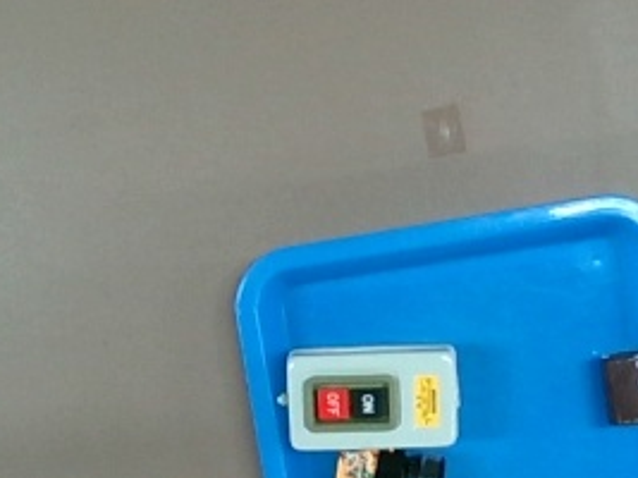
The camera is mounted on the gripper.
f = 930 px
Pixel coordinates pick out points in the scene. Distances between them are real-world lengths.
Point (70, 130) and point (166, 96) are 65 mm apart.
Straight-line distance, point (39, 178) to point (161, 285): 103 mm.
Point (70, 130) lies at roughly 606 mm from the camera.
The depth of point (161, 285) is 598 mm.
